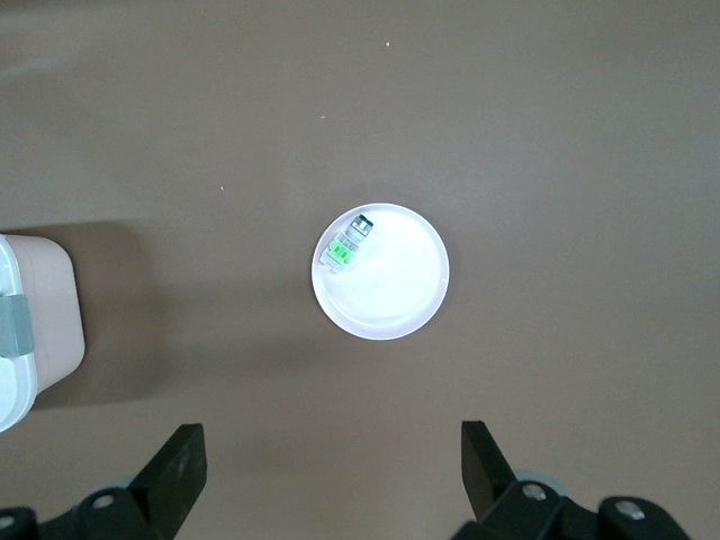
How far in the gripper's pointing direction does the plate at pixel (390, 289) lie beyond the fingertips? 43.8 centimetres
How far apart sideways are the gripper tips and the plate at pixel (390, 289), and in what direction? Right by 5.4 centimetres
